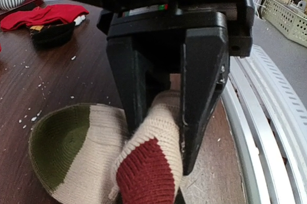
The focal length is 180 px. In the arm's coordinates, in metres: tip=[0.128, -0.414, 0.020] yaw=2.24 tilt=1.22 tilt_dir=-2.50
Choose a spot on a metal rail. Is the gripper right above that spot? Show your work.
Metal rail: pixel (267, 143)
Where the gripper would land: (149, 191)
Error right in the image ≈ 0.117 m
Error up in the image ≈ 0.043 m
Image right, in the arm's axes = (cos(yaw), sin(yaw)) = (cos(2.24), sin(2.24)) = (-0.620, 0.784)
Image up, in the arm's axes = (-sin(yaw), cos(yaw)) = (-0.784, -0.620)
Move = error right × image right + error up × image up = 0.117 × (-0.620, 0.784) + 0.043 × (-0.784, -0.620) = (-0.106, 0.065) m
Goal = tip + move = (0.128, -0.414) + (-0.106, 0.065) = (0.022, -0.349) m
Distance to move = √((-0.106)² + 0.065²) = 0.124 m
Lined up (within 0.02 m)? 0.124 ≥ 0.02, so no
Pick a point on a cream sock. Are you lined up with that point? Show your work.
Cream sock: pixel (85, 165)
Where the gripper would land: (149, 191)
Error right in the image ≈ -0.043 m
Error up in the image ≈ 0.017 m
Image right, in the arm's axes = (cos(yaw), sin(yaw)) = (cos(2.24), sin(2.24)) = (-0.620, 0.784)
Image up, in the arm's axes = (-sin(yaw), cos(yaw)) = (-0.784, -0.620)
Move = error right × image right + error up × image up = -0.043 × (-0.620, 0.784) + 0.017 × (-0.784, -0.620) = (0.013, -0.044) m
Goal = tip + move = (0.128, -0.414) + (0.013, -0.044) = (0.141, -0.458) m
Distance to move = √(0.013² + (-0.044)²) = 0.046 m
Lined up (within 0.02 m)? 0.046 ≥ 0.02, so no
